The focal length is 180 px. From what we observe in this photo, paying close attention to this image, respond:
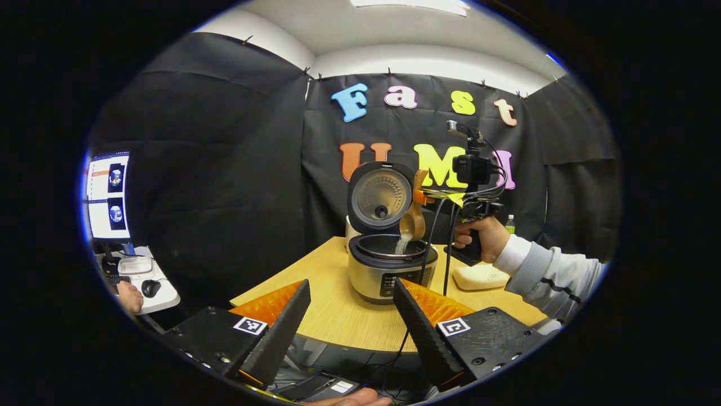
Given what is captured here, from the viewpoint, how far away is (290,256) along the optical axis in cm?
109.6

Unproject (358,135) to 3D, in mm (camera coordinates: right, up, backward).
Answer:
(-14, 537, -1137)

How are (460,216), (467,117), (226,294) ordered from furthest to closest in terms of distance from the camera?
1. (467,117)
2. (226,294)
3. (460,216)

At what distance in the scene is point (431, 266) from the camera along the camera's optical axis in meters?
0.41

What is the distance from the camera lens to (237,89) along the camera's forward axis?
0.61 meters

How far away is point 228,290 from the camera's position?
2.308 feet

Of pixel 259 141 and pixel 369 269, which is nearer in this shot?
pixel 369 269

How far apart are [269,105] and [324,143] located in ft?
1.63

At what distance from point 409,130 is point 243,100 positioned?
1.07 metres

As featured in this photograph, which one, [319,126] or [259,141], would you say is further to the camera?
[319,126]

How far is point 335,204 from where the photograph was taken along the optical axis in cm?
116.2

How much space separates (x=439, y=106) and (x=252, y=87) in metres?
1.25

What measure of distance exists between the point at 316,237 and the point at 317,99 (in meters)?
1.18

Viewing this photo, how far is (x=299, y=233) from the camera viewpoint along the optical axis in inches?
45.48

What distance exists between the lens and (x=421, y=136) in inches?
42.25

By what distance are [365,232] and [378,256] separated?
0.599 ft

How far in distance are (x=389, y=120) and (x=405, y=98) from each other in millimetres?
253

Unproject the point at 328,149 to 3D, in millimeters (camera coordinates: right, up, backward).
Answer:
(-216, 424, -1153)

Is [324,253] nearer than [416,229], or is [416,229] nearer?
[416,229]

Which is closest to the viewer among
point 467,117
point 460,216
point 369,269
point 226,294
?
point 460,216

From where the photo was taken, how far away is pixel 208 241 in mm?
643

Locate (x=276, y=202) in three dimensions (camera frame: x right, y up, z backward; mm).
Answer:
(-508, 19, -1009)

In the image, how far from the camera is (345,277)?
0.59 meters
